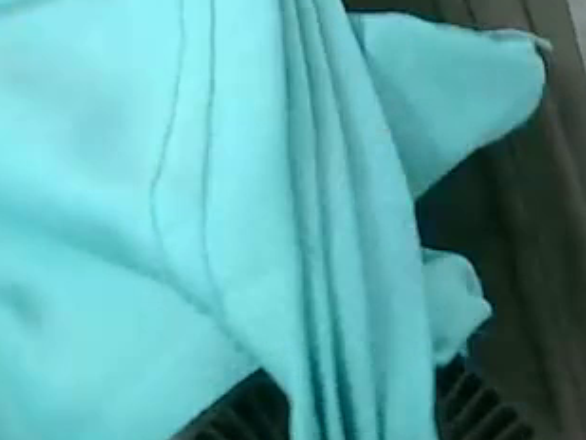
(1) Measured from the camera, is the spot at (524, 277) farther than the spot at (179, 224)? Answer yes or no.
Solution: Yes.
(2) dist the spot at (179, 224) to the spot at (446, 399), in centimetres?
Solution: 4.6 centimeters.
(3) When you look at this picture and think about how far things are from the camera, which would you say is nearer, the spot at (306, 139) or the spot at (571, 61)?
Solution: The spot at (306, 139).
(4) What distance separates the spot at (446, 399) from the camera, in centimetres?
Solution: 11.9 centimeters.
(5) Let me know the depth of the spot at (539, 293). In centimetres, please.
Solution: 17.2 centimeters.
(6) Judge whether the spot at (325, 186) lies more than 21 centimeters away from the camera. Answer yes or no.
Solution: No.
(7) I need the actual distance from the spot at (306, 139) to the spot at (524, 277), not the on-screen one. In centimetres, please.
Solution: 7.0 centimeters.
